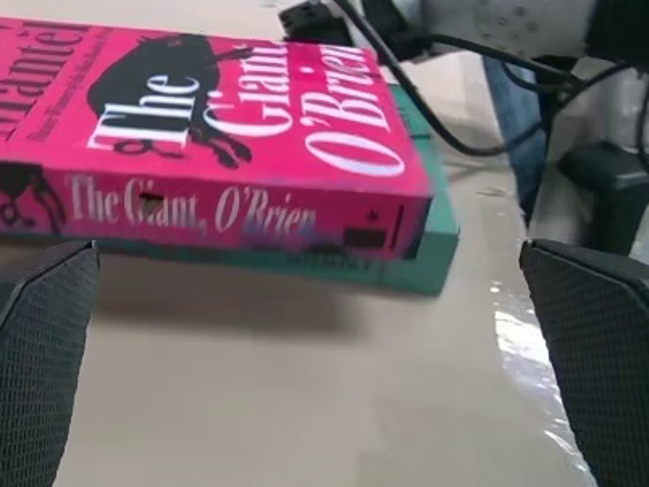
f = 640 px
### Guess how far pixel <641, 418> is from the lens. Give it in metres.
Looks like 0.08 metres.

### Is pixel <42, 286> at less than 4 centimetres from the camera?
No

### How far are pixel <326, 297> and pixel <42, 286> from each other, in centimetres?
Roughly 20 centimetres in a straight line.

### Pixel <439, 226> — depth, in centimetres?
Pixel <439, 226> sits about 27 centimetres away.

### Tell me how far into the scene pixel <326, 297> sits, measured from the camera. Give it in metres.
Depth: 0.27 metres.

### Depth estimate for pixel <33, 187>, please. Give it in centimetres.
It's about 21 centimetres away.

